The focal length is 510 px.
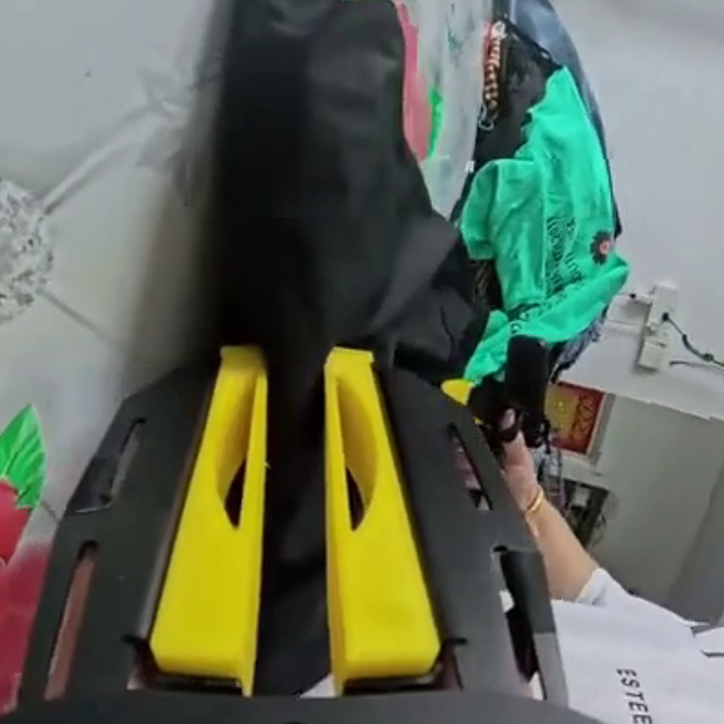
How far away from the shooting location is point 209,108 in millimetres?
129

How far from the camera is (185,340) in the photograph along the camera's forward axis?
0.475 ft

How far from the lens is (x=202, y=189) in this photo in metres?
0.135

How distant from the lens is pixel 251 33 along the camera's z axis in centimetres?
12.2

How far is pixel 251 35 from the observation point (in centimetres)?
12.2

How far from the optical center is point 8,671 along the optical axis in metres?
0.098
